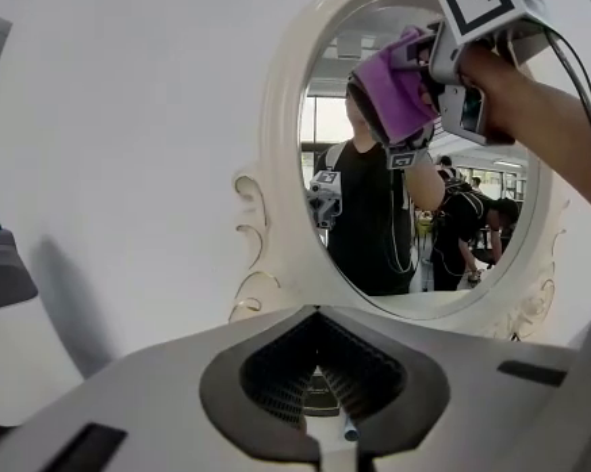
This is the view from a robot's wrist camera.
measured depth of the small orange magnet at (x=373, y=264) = not found
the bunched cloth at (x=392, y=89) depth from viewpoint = 0.21m
